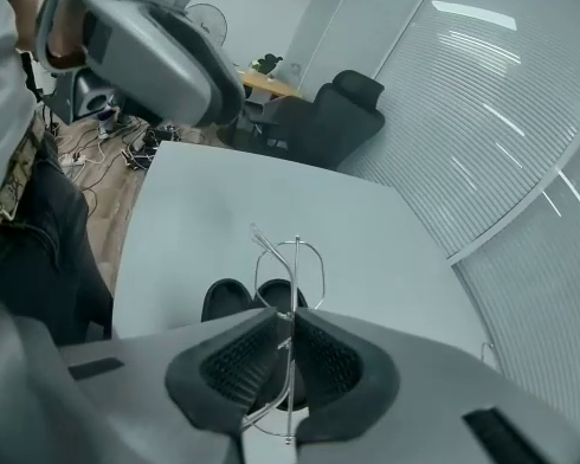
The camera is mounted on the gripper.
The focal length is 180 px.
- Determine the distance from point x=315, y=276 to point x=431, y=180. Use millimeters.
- 754 millimeters.
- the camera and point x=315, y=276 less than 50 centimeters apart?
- Yes.
